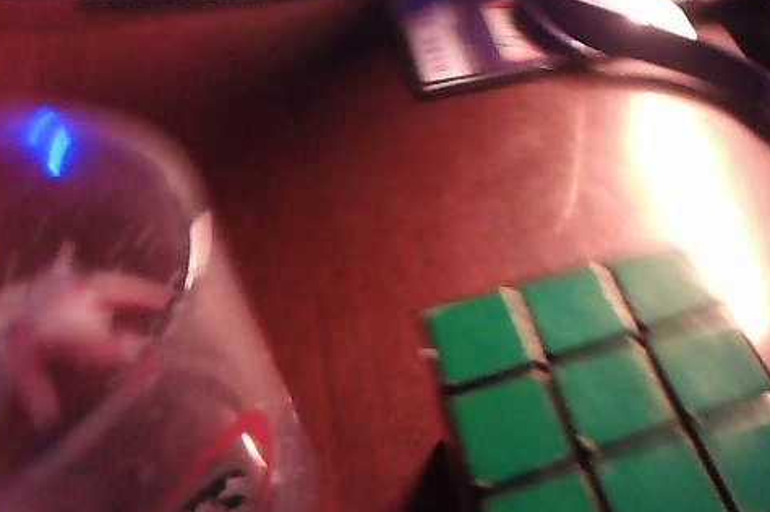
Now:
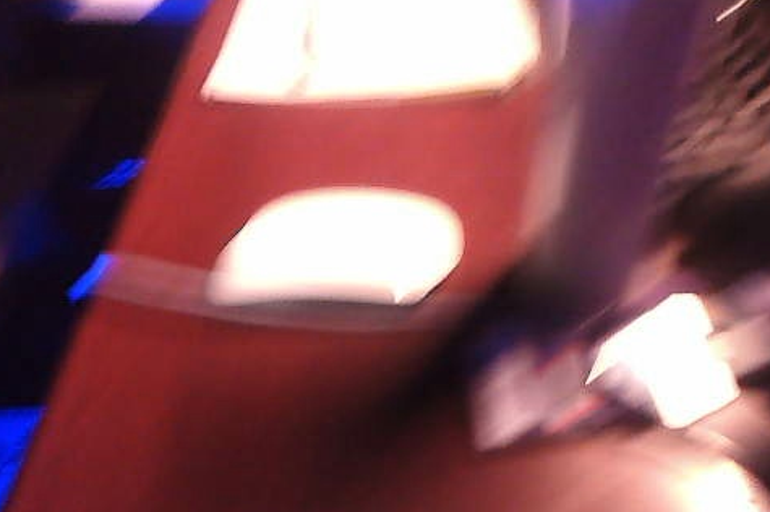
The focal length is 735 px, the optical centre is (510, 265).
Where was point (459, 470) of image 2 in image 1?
[398, 114]
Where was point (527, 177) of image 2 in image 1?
out of view
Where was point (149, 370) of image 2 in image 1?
[21, 62]
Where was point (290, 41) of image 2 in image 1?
out of view
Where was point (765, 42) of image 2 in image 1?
out of view
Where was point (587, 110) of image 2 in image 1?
out of view
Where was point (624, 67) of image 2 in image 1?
out of view
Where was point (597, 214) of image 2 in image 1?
out of view
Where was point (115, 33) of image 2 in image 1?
out of view
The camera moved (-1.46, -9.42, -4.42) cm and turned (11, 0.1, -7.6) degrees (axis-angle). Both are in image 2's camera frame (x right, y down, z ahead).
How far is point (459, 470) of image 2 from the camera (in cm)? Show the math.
Match in image 1: (398, 114)
Lens distortion: small
Without the rotation = (398, 114) rotated by (-11, -0.1, 7.6) degrees = (410, 244)
Disparity in y = 244 - 470 = -226 px
Pixels from centre = 244 - 265 = -21 px
Depth = (focal length · move down - pixels from centre · move ahead) / disparity = (735 · (-9.42) - (-21) · (-4.42)) / (-226) = (-6923.7 - 92.82) / (-226) = -7016.52 / (-226) = 31.0 cm
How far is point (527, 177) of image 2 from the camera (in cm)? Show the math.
Match in image 1: out of view, so can't triangulate
Estimated depth ≈ 46.5 cm
